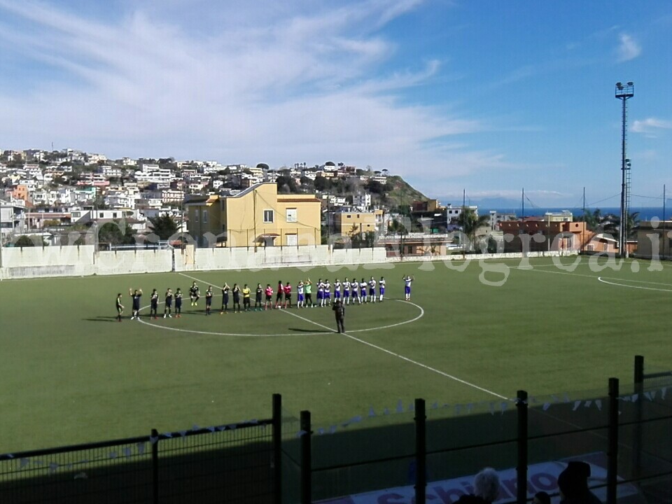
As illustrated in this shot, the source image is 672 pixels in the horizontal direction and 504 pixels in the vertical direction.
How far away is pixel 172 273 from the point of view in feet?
145

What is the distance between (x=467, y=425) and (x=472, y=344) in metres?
13.6

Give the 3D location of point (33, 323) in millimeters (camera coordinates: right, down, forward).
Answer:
(-11609, 2752, 24263)

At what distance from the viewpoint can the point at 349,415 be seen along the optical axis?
43.2ft

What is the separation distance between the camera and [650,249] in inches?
2285

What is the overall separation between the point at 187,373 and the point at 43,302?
651 inches

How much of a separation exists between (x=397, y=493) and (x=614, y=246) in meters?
71.4

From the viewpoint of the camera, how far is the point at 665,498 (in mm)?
7887

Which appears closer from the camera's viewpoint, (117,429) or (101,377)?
(117,429)

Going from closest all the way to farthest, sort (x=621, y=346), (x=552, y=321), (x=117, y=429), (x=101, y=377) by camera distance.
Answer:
1. (x=117, y=429)
2. (x=101, y=377)
3. (x=621, y=346)
4. (x=552, y=321)

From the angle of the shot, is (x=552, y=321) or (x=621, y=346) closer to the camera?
(x=621, y=346)

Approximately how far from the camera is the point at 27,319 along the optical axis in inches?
993

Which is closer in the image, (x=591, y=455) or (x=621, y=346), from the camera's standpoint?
(x=591, y=455)

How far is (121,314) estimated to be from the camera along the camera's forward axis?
26.1 meters

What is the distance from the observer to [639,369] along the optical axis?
26.8 feet

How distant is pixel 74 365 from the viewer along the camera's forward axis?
17.6 meters

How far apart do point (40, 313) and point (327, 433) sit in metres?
23.7

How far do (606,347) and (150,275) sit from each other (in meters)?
30.5

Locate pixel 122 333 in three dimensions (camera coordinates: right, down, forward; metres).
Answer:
(-7.58, 2.89, 22.59)

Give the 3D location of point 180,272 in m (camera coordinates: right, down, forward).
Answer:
(-10.91, 1.45, 45.04)

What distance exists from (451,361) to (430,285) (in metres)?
19.1

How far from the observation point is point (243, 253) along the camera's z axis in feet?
159

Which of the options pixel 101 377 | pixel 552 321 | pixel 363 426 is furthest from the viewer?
pixel 552 321
